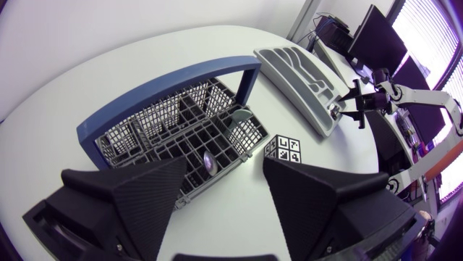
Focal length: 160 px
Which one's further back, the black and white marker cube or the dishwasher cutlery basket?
the black and white marker cube
